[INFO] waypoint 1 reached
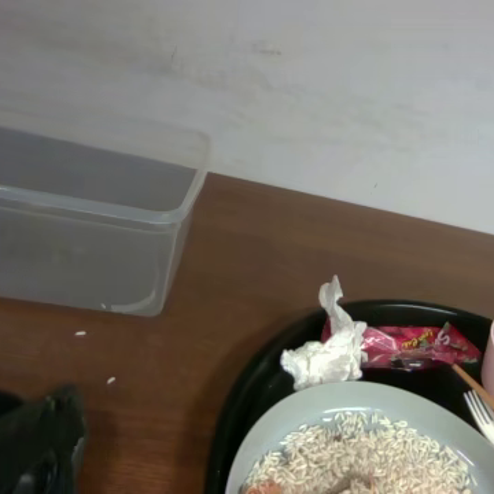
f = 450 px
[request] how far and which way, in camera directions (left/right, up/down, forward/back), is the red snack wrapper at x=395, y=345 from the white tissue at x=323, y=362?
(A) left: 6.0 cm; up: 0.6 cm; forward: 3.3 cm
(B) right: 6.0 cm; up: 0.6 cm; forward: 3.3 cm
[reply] B
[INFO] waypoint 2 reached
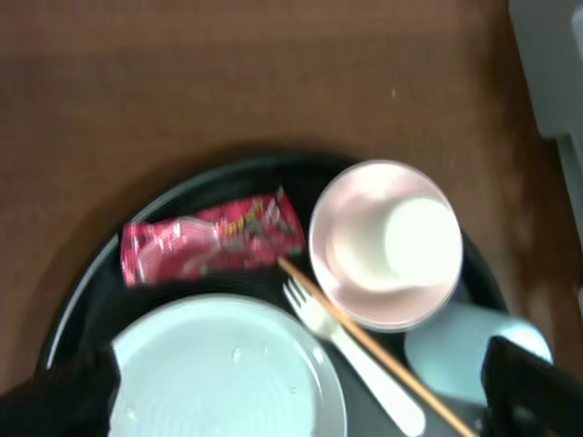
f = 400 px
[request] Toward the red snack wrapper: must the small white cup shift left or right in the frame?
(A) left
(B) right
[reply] A
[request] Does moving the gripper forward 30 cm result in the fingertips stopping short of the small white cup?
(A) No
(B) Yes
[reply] A
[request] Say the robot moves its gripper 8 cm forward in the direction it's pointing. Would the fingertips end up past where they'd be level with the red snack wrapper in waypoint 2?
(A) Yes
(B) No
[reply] B
